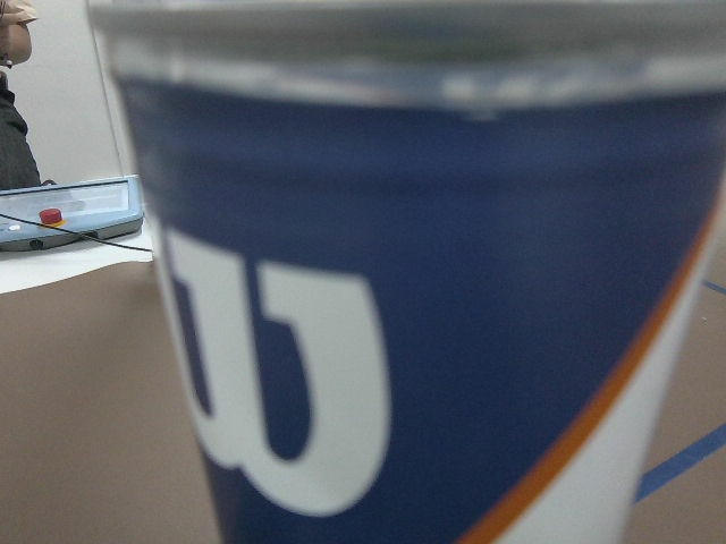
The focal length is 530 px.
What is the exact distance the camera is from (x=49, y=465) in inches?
11.46

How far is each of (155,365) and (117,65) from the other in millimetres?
213

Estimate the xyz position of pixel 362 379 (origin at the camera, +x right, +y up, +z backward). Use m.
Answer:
(0.000, -0.030, -0.148)

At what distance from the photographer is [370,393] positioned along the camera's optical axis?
148 millimetres

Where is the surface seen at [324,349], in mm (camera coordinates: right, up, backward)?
(-11, -22, -152)

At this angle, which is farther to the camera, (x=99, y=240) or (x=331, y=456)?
(x=99, y=240)

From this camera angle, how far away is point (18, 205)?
862 mm

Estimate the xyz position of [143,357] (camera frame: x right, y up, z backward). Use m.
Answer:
(-0.158, -0.060, -0.378)

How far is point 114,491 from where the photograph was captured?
27.6 cm

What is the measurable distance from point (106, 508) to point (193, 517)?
4.6cm

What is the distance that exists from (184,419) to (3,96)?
4.378 feet

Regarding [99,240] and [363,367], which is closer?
[363,367]

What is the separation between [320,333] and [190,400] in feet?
0.700

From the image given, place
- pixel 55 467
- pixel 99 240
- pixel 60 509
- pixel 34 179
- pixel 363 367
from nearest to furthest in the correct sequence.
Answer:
pixel 363 367, pixel 60 509, pixel 55 467, pixel 99 240, pixel 34 179

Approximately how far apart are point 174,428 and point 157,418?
0.052 ft

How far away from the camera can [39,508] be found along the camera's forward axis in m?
0.266

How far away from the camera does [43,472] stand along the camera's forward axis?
0.286 meters

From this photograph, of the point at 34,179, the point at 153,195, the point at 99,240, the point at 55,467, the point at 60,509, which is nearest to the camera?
the point at 153,195

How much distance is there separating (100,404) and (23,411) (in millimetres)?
46

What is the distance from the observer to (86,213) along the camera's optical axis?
833 mm

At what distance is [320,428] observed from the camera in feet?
0.505

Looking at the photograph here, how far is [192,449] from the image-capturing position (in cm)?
30.2

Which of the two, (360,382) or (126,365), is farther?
(126,365)
